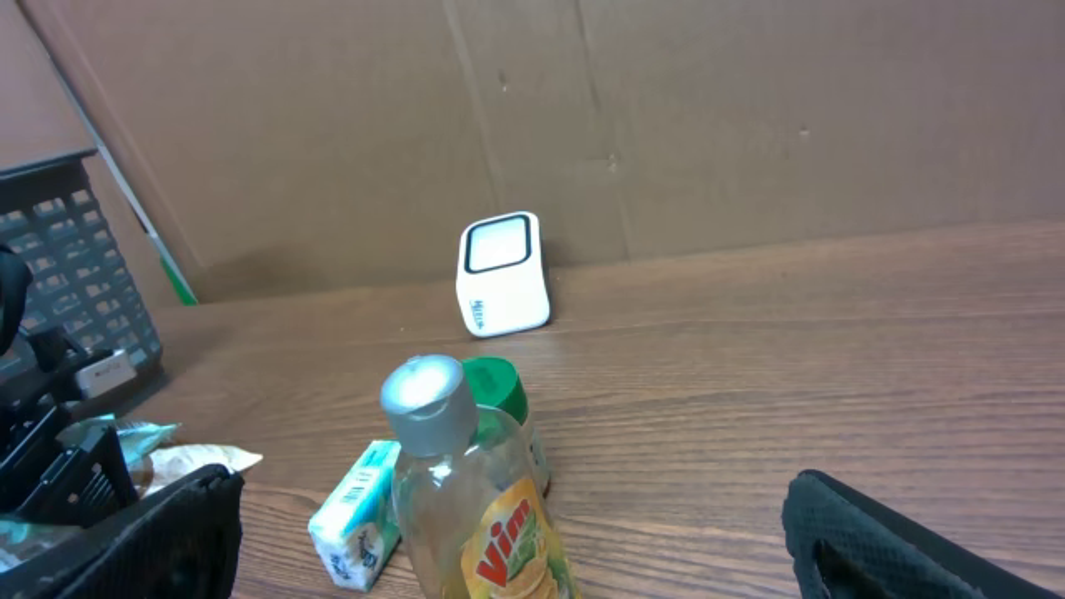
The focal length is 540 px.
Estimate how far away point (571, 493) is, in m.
0.34
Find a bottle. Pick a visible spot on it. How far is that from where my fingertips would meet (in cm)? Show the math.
Where the fingertips would meet: at (526, 494), depth ≈ 9.5 cm
Bottle: at (483, 543), depth ≈ 19.7 cm
Forward = object depth - fingertip depth = 19.7 - 9.5 = 10.2 cm
Right of the fingertips ≈ -1.6 cm
Down from the fingertips ≈ 5.5 cm
Distance = √(forward² + right² + down²) = √(10.2² + (-1.6)² + 5.5²) = 11.7 cm
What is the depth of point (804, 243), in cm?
55.7
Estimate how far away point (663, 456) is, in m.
0.34
